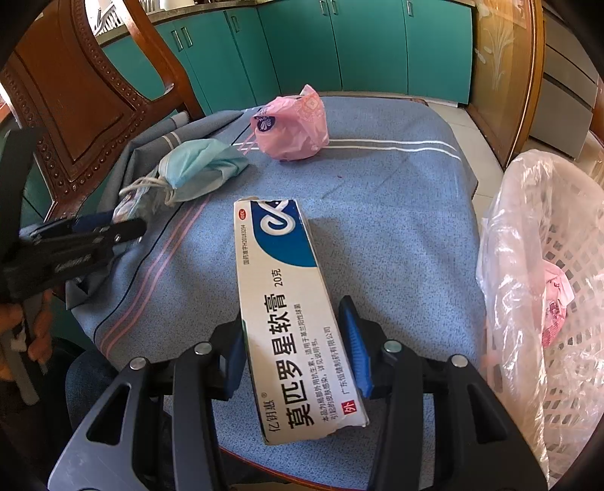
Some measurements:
So how far away from us is the ointment box at pixel column 287, row 302 in this picture?
A. 9.3 in B. 6.2 in C. 4.1 in
C
The ointment box at pixel column 287, row 302 — how wide is it in reality?
A. 2.4 in B. 1.6 in
B
How far does the blue cloth at pixel column 378, row 212 lie from the point of view of this shot?
A. 8.9 in B. 6.1 in C. 19.0 in D. 13.0 in
B
